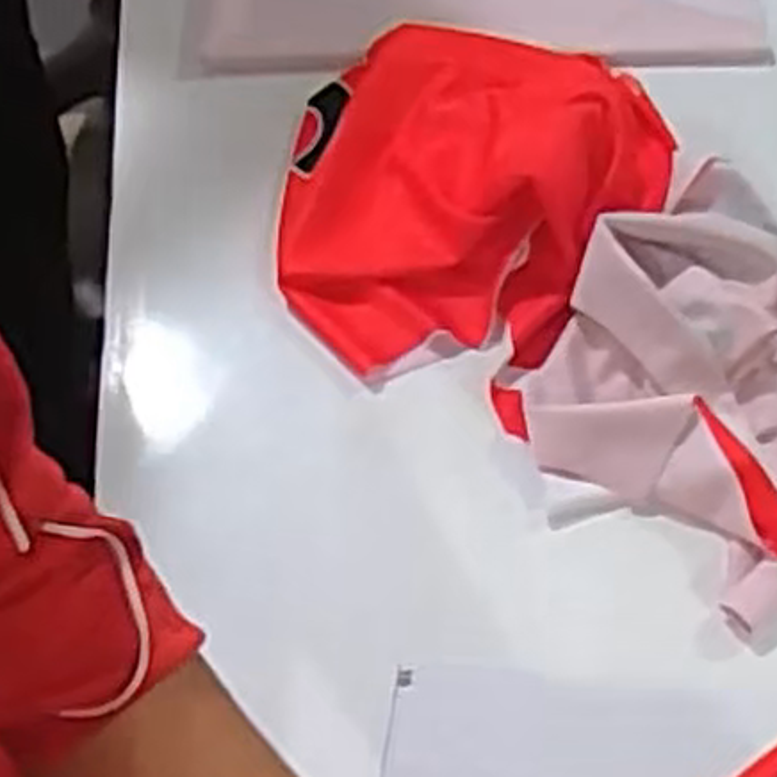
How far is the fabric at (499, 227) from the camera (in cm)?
75.1
